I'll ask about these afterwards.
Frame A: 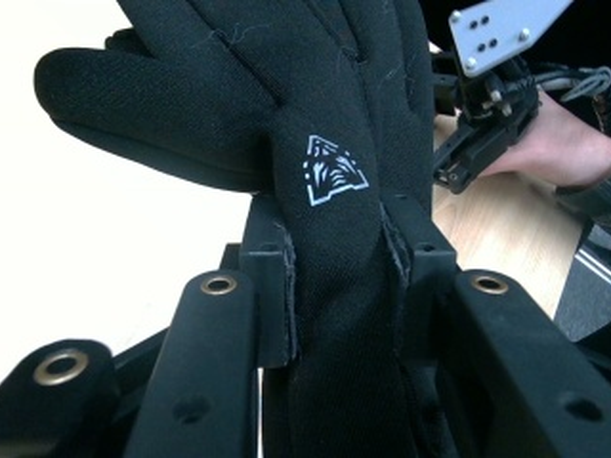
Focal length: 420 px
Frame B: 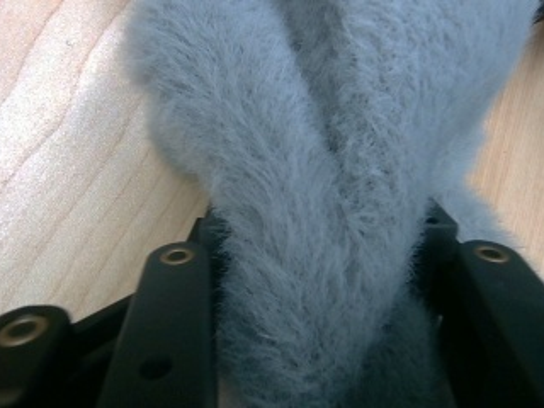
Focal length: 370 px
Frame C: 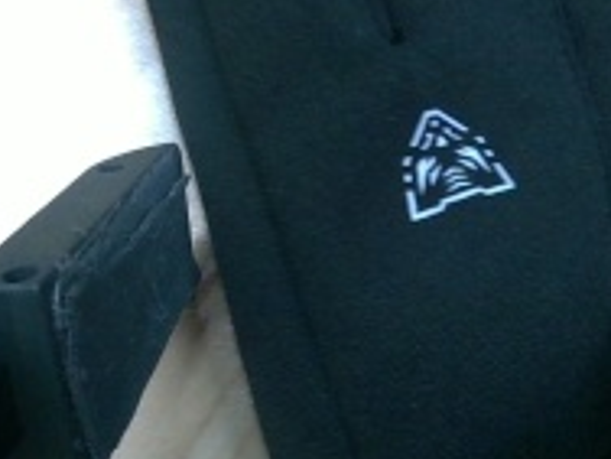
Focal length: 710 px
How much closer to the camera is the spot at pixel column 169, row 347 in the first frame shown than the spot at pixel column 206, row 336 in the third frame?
0.032m
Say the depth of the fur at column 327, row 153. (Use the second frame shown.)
roughly 0.082m
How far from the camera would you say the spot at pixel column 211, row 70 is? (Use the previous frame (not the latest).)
roughly 0.088m
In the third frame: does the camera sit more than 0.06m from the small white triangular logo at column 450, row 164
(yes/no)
yes
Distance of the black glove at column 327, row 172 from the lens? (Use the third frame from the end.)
roughly 0.094m
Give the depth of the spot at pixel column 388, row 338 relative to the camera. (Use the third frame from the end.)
roughly 0.091m
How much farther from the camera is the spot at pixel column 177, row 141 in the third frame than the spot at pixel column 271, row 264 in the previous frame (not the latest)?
0.023m
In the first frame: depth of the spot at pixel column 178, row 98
roughly 0.099m
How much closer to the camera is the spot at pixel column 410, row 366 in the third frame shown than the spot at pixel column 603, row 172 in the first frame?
0.246m
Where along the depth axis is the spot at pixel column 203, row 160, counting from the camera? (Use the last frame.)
roughly 0.097m
